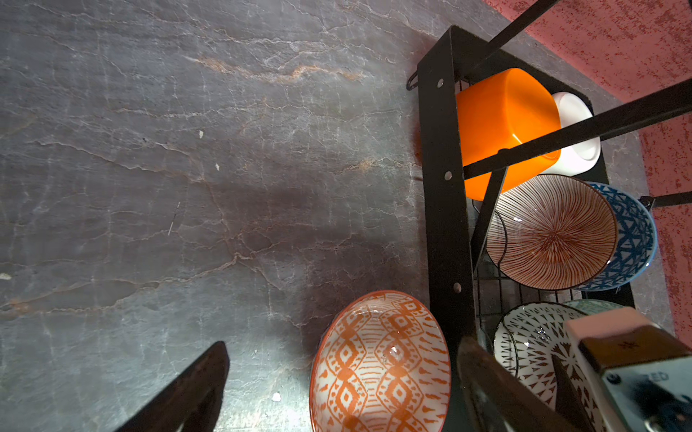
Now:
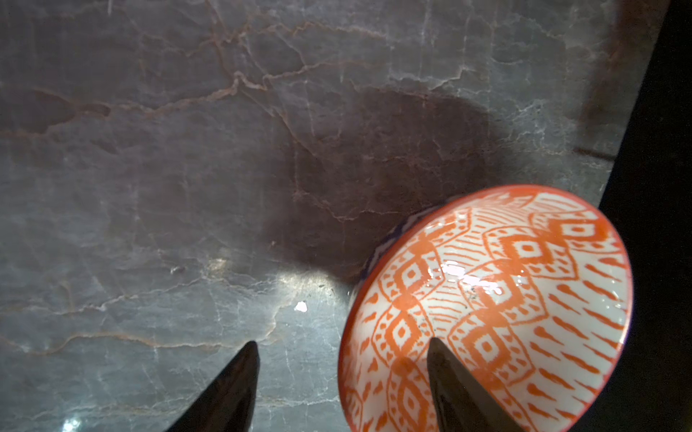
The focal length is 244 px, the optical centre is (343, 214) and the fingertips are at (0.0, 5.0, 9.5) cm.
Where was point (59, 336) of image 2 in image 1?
out of view
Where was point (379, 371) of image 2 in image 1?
[335, 425]
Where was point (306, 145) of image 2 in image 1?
[275, 284]
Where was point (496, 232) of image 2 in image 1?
[384, 315]
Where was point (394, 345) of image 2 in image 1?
[342, 407]
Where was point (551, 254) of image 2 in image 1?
[410, 321]
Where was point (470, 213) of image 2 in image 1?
[367, 307]
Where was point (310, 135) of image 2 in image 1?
[277, 278]
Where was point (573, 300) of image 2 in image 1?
[426, 344]
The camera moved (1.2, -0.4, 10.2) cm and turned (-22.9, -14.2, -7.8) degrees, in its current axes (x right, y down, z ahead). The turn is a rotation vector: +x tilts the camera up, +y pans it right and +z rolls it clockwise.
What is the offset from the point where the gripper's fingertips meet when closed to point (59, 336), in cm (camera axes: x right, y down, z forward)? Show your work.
Same point in image 1: out of view, so can't triangulate
Depth by eye: about 11.8 cm
Right of the camera: about -13.8 cm
Down from the camera: about 5.6 cm
From the fingertips = (right, down, depth) - fingertips = (-13.8, 5.6, 11.8) - (0.0, 5.0, 9.5) = (-13.8, 0.6, 2.3) cm
Between the fingers? no
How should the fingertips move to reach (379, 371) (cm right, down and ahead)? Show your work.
Same point in image 1: (335, 425)
Lens distortion: small
Without the rotation = (335, 425) rotated by (22.9, 14.2, 7.8) degrees = (375, 296)
Parallax in y = 296 - 371 = -75 px
Pixels from centre = 296 - 214 = 82 px
Depth = (focal length * move down - pixels from centre * move ahead) / parallax = (244 * (-0.4) - 82 * 10.2) / (-75) = (-97.6 - 836.4) / (-75) = -934 / (-75) = 12.5 cm
Right of the camera: about 1.9 cm
Down from the camera: about 7.6 cm
From the fingertips = (right, down, depth) - fingertips = (1.9, 7.6, 12.5) - (0.0, 5.0, 9.5) = (1.9, 2.6, 3.0) cm
Between the fingers? no
